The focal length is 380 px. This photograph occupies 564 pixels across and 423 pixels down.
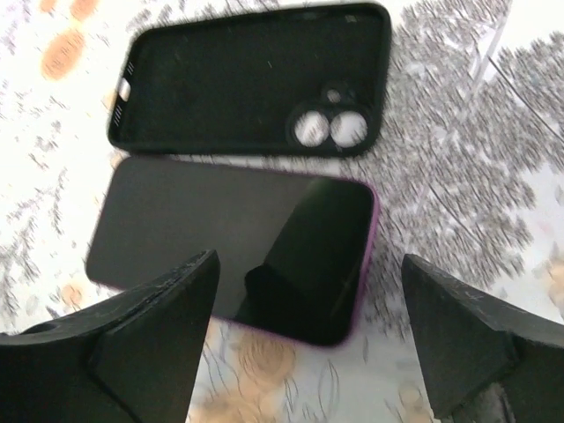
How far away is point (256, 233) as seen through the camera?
17.0 cm

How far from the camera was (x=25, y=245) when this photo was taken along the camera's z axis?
237 mm

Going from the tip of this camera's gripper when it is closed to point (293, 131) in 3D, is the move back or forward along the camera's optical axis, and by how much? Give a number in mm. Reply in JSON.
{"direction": "forward", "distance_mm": 32}

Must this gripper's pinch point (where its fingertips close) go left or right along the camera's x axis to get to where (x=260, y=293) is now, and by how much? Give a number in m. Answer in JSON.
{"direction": "left", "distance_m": 0.018}

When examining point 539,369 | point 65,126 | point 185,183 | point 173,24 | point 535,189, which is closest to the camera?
point 539,369

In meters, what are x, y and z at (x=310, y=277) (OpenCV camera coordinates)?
(0.012, 0.027, 0.154)

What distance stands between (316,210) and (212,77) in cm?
9.9

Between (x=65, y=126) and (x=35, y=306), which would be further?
(x=65, y=126)

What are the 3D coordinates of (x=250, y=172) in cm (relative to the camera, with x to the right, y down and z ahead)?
(-1.4, -1.8, 17.9)

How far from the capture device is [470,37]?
0.527 ft

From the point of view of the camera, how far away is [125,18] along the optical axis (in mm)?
251

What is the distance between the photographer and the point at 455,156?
152 millimetres

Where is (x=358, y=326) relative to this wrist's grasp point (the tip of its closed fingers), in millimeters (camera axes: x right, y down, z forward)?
(22, 27, 3)

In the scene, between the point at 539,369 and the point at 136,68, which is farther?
the point at 136,68

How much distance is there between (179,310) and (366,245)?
0.074m

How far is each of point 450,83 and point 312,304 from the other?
0.112m

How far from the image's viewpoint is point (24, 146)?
26.0 cm

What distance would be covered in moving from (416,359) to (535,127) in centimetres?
10.3

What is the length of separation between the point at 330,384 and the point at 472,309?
0.085 metres

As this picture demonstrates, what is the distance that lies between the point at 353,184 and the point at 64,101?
0.205m

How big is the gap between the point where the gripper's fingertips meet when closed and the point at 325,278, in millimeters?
11

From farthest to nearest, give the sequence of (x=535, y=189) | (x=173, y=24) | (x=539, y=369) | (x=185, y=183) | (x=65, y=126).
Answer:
1. (x=65, y=126)
2. (x=173, y=24)
3. (x=185, y=183)
4. (x=535, y=189)
5. (x=539, y=369)

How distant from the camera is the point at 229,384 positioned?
168 mm

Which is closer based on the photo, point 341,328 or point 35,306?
point 341,328

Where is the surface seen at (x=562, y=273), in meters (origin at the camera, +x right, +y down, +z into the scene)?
(0.101, 0.022, 0.128)

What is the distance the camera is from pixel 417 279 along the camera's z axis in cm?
12.5

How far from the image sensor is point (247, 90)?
19.5cm
